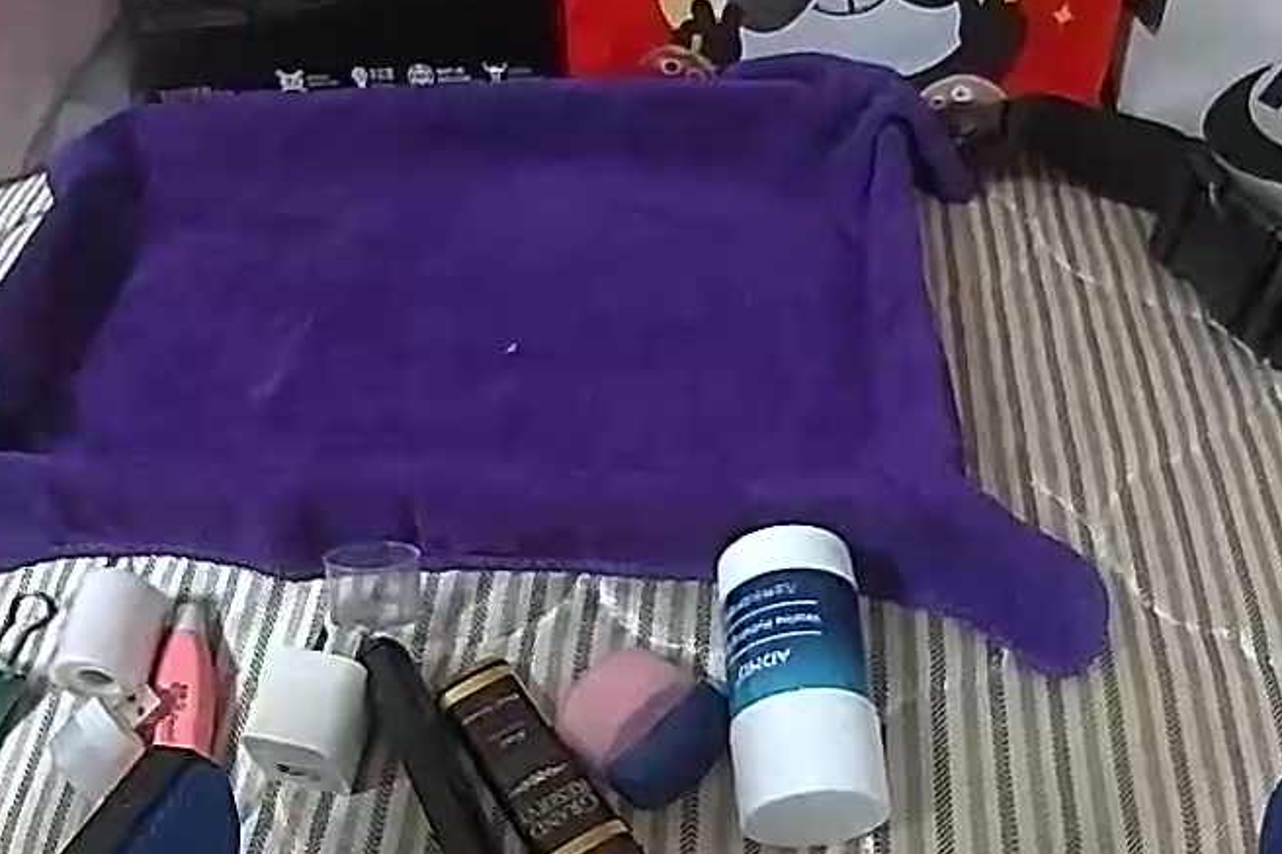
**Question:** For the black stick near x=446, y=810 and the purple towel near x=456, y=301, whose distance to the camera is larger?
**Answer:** the purple towel

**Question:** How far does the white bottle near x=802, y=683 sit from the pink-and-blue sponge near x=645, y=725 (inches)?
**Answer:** ~1.6 inches

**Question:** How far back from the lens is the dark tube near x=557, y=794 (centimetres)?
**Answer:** ~28.2 centimetres

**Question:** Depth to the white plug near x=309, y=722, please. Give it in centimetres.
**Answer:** ~27.8 centimetres

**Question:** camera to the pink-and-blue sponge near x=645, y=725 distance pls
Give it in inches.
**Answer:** ~11.3 inches

